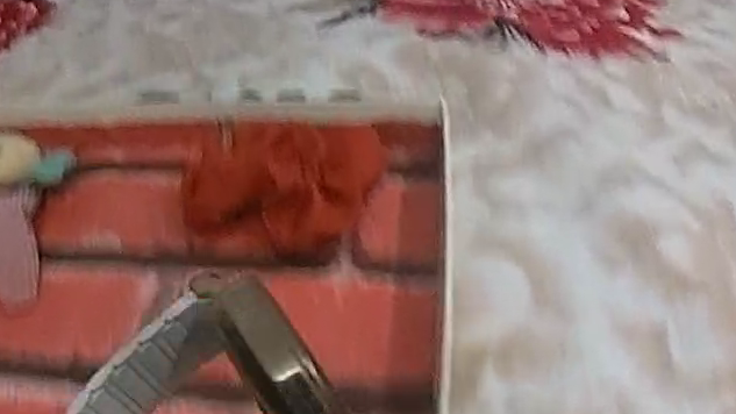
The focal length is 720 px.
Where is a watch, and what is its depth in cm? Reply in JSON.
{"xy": [221, 316], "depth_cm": 12.4}
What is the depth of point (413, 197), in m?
0.358
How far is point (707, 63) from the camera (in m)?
0.460
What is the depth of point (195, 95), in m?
0.464
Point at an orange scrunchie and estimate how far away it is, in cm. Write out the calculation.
Pixel: (299, 185)
Endpoints: (183, 185), (370, 193)
Size in pixels = √((370 - 183)² + (193 - 185)²) = 187 px
Actual size ≈ 9.1 cm
Depth = focal length × actual size / size in pixels = 720 × 9.1 / 187 = 35.0 cm
